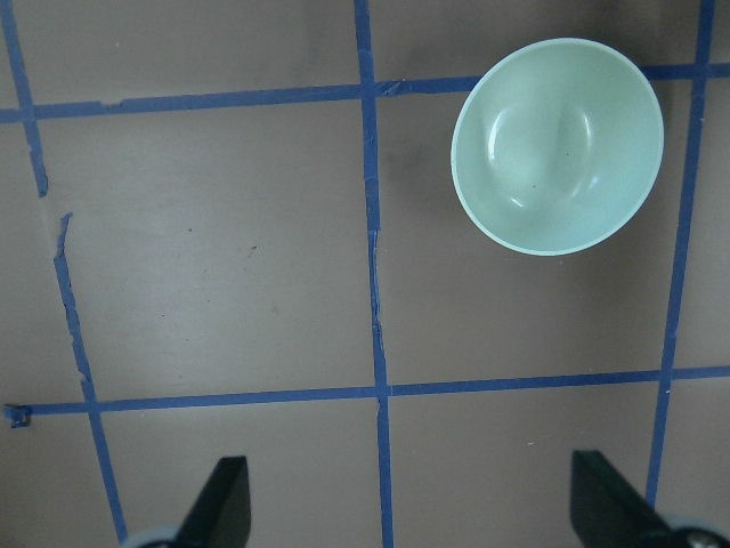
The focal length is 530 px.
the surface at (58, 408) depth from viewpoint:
46 cm.
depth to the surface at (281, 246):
41 cm.
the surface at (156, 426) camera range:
46 cm.
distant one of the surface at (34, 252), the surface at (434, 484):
The surface at (434, 484).
